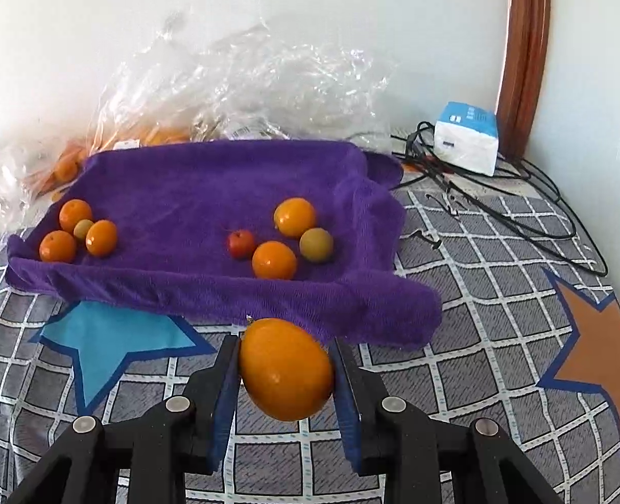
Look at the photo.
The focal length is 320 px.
Question: What's the range from the camera to the spot at pixel (x=483, y=67)?
Answer: 0.427 m

Question: What's the range from the camera to the spot at pixel (x=277, y=111)?
Answer: 0.379 m

Question: What's the range from the camera to the spot at pixel (x=450, y=397)?
Answer: 0.168 m

Question: What's the range from the camera to the spot at pixel (x=524, y=90)?
Answer: 0.410 m

Question: What's the range from the camera to the spot at pixel (x=272, y=397)?
Answer: 0.092 m

Question: What's the range from the camera to the spot at pixel (x=522, y=77)?
Answer: 0.398 m

Question: distance camera the spot at pixel (x=476, y=236)
Answer: 0.277 m

